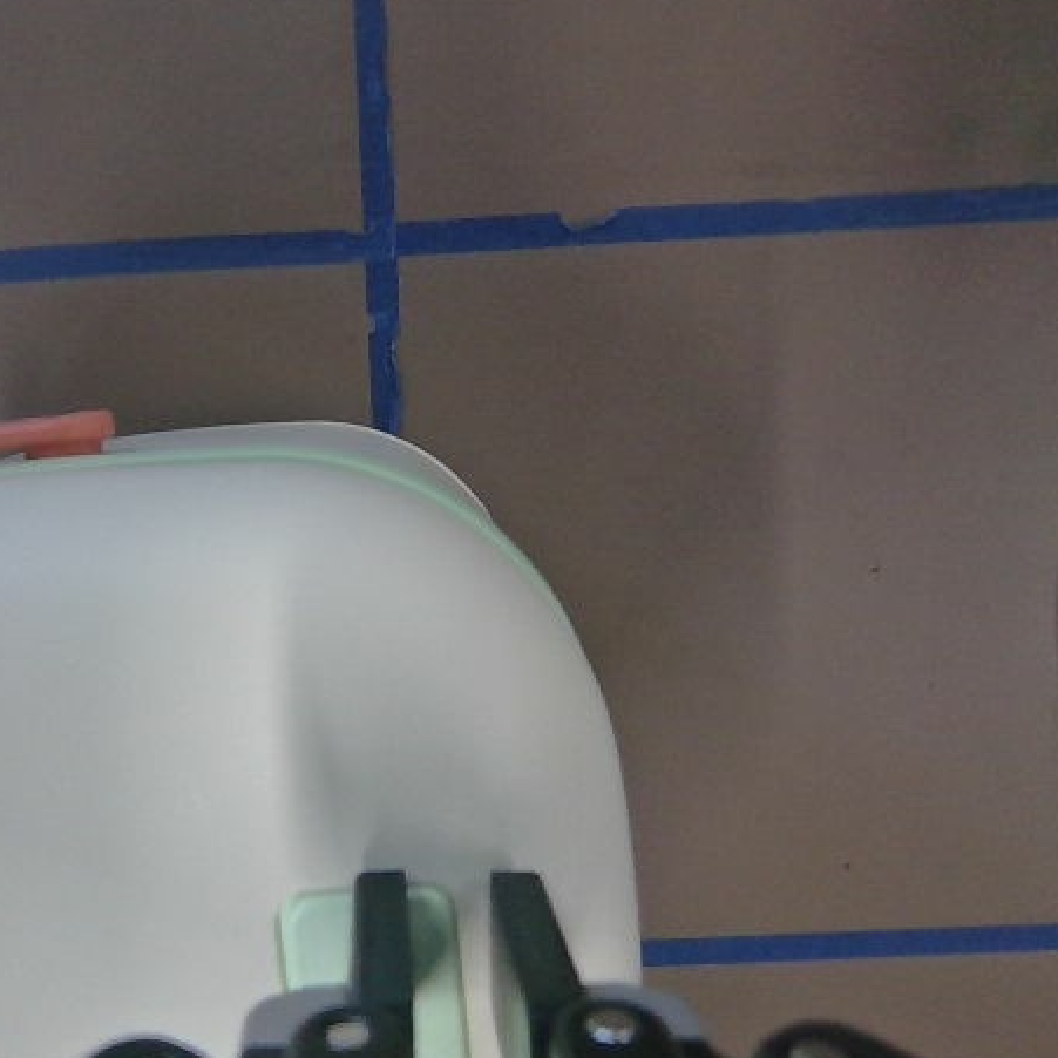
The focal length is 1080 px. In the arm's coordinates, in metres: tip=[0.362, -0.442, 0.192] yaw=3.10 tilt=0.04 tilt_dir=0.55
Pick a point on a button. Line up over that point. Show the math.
Button: pixel (310, 944)
Where the gripper would land: (447, 929)
Error right in the image ≈ -0.021 m
Error up in the image ≈ -0.003 m
Image right, in the arm's axes = (cos(yaw), sin(yaw)) = (cos(3.10), sin(3.10)) = (-0.999, 0.042)
Image up, in the arm's axes = (-sin(yaw), cos(yaw)) = (-0.042, -0.999)
Move = error right · image right + error up · image up = -0.021 · (-0.999, 0.042) + (-0.003) · (-0.042, -0.999) = (0.021, 0.002) m
Goal = tip + move = (0.362, -0.442) + (0.021, 0.002) = (0.383, -0.440) m
Length of the move = √(0.021² + 0.002²) = 0.021 m
Lined up already (within 0.02 m)? 0.021 ≥ 0.02, so no
